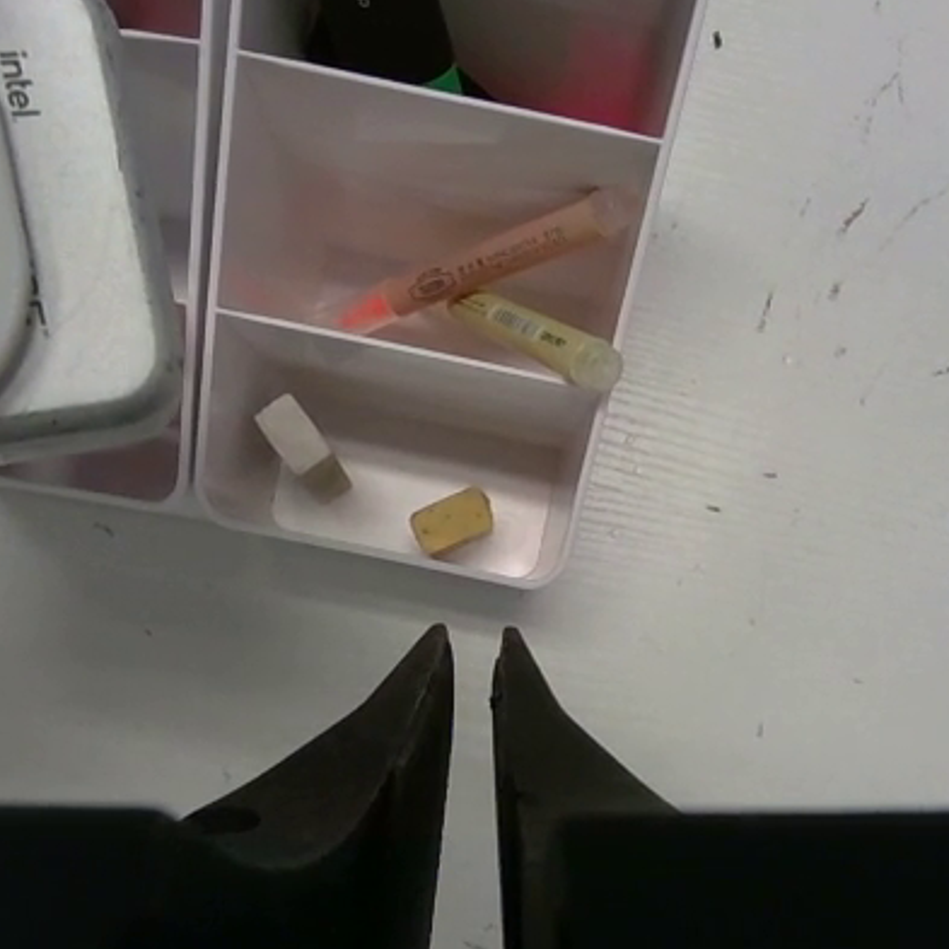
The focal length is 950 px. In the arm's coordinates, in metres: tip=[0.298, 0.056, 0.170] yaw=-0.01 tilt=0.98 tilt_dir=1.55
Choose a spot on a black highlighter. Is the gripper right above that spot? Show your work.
Black highlighter: pixel (385, 30)
Where the gripper would land: (481, 639)
Gap right in the picture: about -0.022 m
Gap up in the picture: about 0.137 m
Picture right, in the arm's axes = (cos(yaw), sin(yaw)) = (cos(-0.01), sin(-0.01)) = (1.000, -0.010)
Picture up, in the arm's axes = (-sin(yaw), cos(yaw)) = (0.010, 1.000)
Move = gap right * picture right + gap up * picture up = -0.022 * (1.000, -0.010) + 0.137 * (0.010, 1.000) = (-0.021, 0.137) m
Target = tip + move = (0.298, 0.056) + (-0.021, 0.137) = (0.277, 0.193) m
Distance to move = sqrt((-0.021)^2 + 0.137^2) = 0.139 m
Lined up (within 0.02 m)? 0.139 >= 0.02, so no
